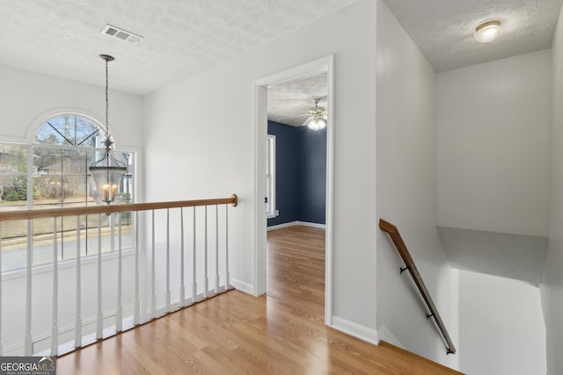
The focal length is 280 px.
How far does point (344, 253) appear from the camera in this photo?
2.15 m

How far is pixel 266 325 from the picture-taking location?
7.23ft

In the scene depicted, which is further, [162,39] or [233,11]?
[162,39]

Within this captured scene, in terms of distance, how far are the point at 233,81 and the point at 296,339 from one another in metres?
2.54

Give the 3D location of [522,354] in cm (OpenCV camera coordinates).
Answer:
(355, 247, 408)

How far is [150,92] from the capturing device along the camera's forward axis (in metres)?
4.17

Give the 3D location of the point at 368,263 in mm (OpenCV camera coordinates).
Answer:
(633, 559, 2018)

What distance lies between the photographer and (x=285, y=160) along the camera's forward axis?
6.54 metres

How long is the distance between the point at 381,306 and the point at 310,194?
466cm

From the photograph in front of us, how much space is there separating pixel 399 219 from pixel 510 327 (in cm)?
367

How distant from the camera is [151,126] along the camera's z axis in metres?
4.19

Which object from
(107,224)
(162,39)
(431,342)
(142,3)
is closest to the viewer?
(142,3)

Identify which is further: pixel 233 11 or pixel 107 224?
pixel 107 224

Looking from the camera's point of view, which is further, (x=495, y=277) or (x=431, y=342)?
(x=495, y=277)

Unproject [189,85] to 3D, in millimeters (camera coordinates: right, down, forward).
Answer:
(-1171, -1300, 3518)

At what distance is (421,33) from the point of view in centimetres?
253

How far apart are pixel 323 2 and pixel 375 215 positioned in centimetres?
163

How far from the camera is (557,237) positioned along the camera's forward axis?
7.50 ft

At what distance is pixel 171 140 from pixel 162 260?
171cm

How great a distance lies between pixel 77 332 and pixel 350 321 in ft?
6.33

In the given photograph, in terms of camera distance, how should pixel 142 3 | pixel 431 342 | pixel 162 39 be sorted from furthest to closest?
pixel 431 342
pixel 162 39
pixel 142 3

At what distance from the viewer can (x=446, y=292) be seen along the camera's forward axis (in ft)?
13.2

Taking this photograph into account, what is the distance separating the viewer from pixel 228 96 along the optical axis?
302 cm
